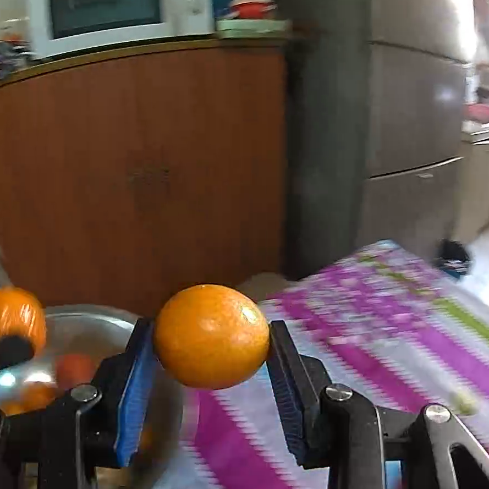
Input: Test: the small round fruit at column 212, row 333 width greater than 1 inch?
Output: yes
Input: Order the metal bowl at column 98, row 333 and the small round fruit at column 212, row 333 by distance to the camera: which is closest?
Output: Should be the small round fruit.
